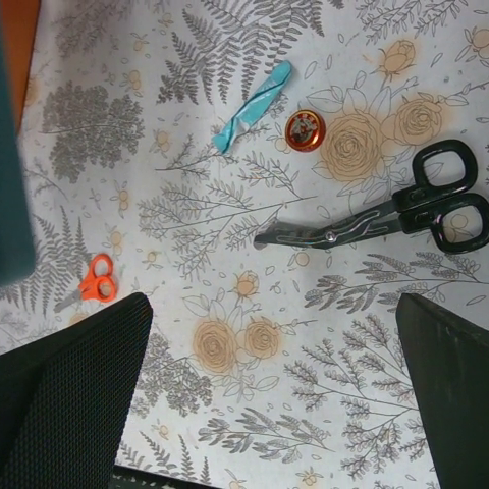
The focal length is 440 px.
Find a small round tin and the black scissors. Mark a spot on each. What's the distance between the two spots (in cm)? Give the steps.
Small round tin: at (306, 126), depth ≈ 27.5 cm
Black scissors: at (420, 204), depth ≈ 24.7 cm
Gap in the image plane ≈ 8.1 cm
Depth gap = 27.5 - 24.7 = 2.8 cm
Distance = sqrt(gap in the image plane^2 + depth gap^2) = sqrt(8.1^2 + 2.8^2) = 8.6 cm
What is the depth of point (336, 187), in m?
0.275
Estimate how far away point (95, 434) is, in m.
0.106
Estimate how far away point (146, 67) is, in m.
0.347
